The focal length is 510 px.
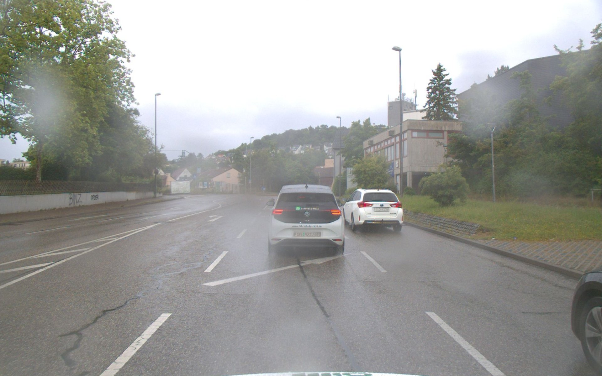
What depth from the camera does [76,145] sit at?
105 feet

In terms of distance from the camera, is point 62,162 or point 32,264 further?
point 62,162

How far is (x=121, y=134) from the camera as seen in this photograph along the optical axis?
39246 millimetres

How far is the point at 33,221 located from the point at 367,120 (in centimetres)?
5258

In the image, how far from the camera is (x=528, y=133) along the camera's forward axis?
3318 cm

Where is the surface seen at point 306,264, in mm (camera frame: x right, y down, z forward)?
(6, 1595, 10585)

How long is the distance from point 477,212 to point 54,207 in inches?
972

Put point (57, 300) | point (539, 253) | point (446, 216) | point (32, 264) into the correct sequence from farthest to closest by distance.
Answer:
point (446, 216), point (539, 253), point (32, 264), point (57, 300)

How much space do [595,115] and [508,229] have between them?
23616mm

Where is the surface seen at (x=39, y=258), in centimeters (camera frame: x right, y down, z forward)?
(-553, 146, 1052)

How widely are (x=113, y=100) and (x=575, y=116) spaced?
32.4 metres

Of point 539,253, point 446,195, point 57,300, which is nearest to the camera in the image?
point 57,300

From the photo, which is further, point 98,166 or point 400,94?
point 98,166

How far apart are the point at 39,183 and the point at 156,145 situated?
70.2 ft

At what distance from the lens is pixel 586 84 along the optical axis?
28366mm

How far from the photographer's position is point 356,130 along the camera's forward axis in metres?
68.9

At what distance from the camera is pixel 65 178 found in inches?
1438

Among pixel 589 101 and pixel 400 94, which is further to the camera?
pixel 400 94

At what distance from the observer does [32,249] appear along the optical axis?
40.2 feet

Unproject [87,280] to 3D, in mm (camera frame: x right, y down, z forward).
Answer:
(-3512, 1467, 8158)

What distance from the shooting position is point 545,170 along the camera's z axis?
29.6m

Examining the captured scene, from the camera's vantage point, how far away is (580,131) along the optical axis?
102 feet

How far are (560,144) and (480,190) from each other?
6.10 meters
